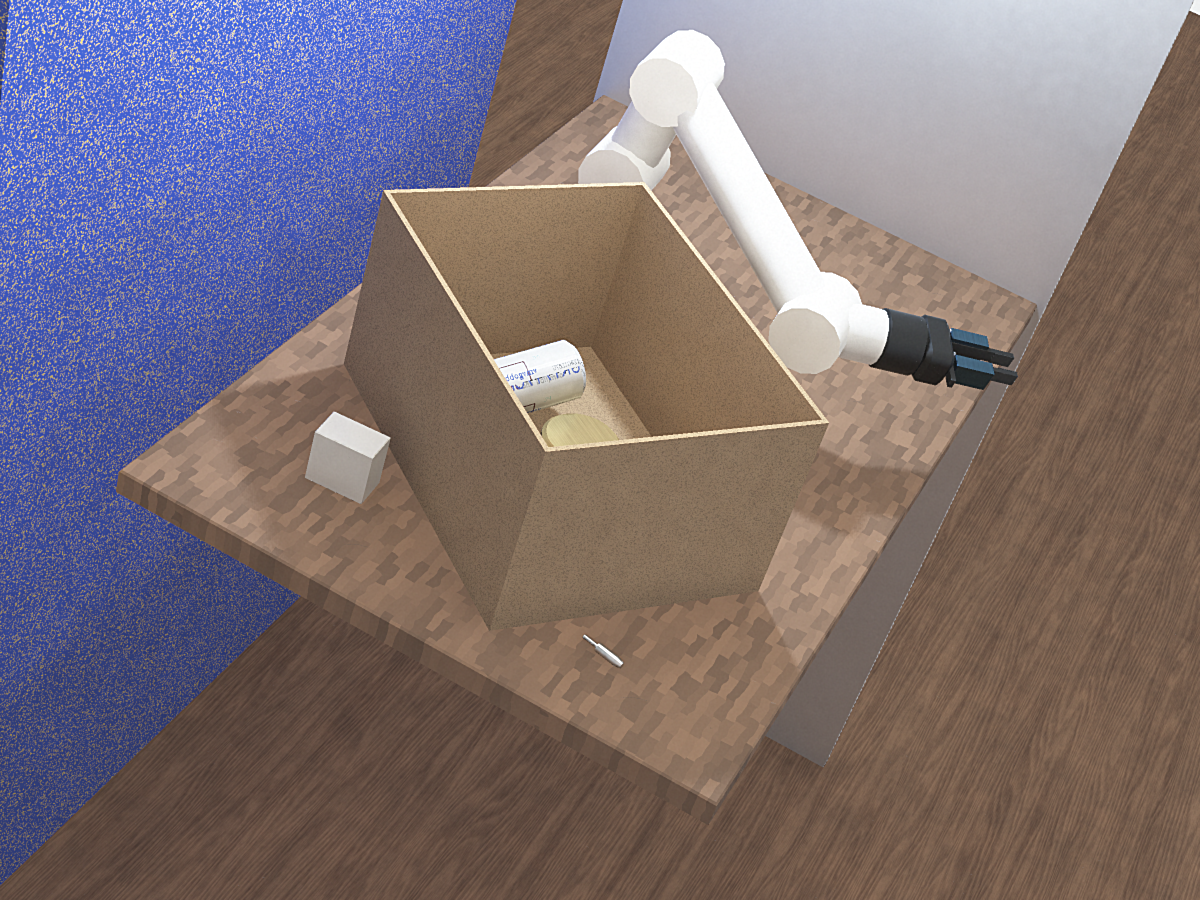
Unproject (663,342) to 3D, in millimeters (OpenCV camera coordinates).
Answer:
(67, -113, 2148)

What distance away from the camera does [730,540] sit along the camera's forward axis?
77.30 inches

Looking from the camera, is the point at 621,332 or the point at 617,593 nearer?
the point at 617,593

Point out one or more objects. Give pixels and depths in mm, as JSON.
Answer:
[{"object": "block", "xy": [347, 457], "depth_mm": 1960}]

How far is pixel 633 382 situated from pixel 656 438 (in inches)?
15.62

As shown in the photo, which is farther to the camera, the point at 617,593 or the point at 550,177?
the point at 550,177

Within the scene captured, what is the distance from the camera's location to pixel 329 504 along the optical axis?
1.97 meters

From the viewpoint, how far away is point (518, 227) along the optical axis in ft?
6.96

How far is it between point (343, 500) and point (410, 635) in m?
0.18

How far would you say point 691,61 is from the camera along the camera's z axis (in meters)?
2.14

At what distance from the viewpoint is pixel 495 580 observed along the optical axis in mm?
1874

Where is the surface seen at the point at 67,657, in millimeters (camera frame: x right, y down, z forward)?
(-641, 250, 2456)

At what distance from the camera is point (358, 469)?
1963 millimetres

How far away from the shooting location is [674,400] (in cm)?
213.9

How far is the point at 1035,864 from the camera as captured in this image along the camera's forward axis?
3115mm

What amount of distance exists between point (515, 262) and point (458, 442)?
1.004ft

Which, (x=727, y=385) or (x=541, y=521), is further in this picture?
(x=727, y=385)

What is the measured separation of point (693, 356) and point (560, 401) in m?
0.15
